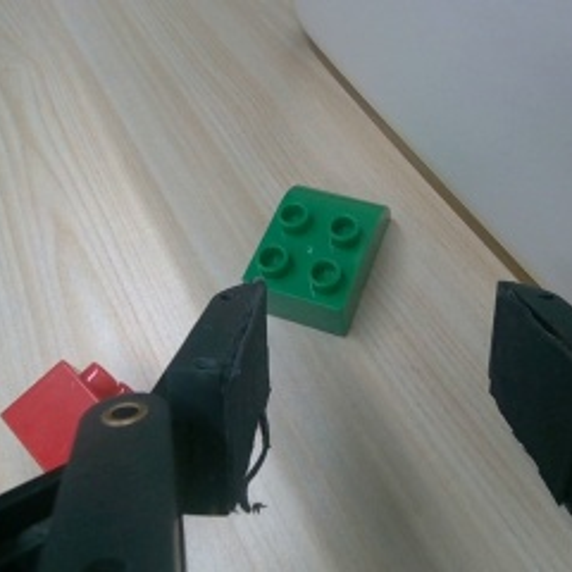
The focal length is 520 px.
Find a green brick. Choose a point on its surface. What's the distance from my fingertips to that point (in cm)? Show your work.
Where the fingertips would meet: pixel (375, 325), depth ≈ 11.2 cm
Green brick: pixel (315, 251), depth ≈ 15.4 cm
Forward = object depth − fingertip depth = 15.4 − 11.2 = 4.2 cm
Right of the fingertips ≈ -1.4 cm
Down from the fingertips ≈ -1.9 cm
Total distance = √(forward² + right² + down²) = √(4.2² + (-1.4)² + (-1.9)²) = 4.8 cm
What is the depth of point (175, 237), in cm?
18.4
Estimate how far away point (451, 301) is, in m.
0.164
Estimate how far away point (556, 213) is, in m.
0.128
